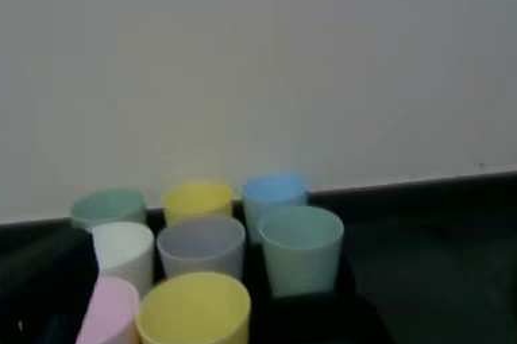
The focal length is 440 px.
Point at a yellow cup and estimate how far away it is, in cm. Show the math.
Location: (201, 198)
Opposite edges: (164, 206), (232, 195)
Apparent size = √((232 - 164)² + (206 - 195)²) = 69 px
Real size ≈ 7.0 cm
Distance = focal length · real size / apparent size = 440 · 7.0 / 69 = 44.6 cm
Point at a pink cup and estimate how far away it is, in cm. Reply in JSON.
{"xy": [108, 341], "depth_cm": 26.1}
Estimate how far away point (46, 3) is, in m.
0.44
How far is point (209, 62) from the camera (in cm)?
47.9
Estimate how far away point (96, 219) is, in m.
0.45
